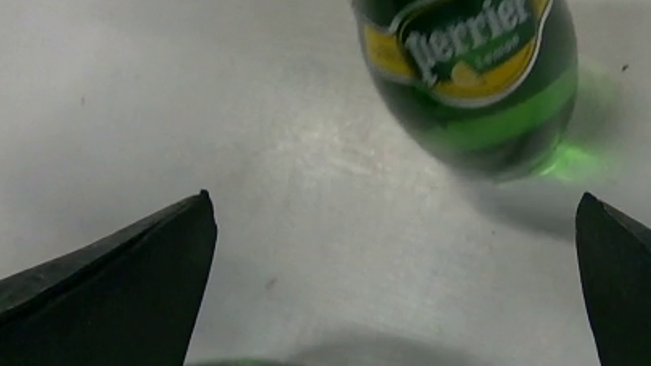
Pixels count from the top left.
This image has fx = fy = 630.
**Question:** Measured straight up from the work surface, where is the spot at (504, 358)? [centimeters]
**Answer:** 0.0

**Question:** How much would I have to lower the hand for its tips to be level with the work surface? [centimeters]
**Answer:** 11.8

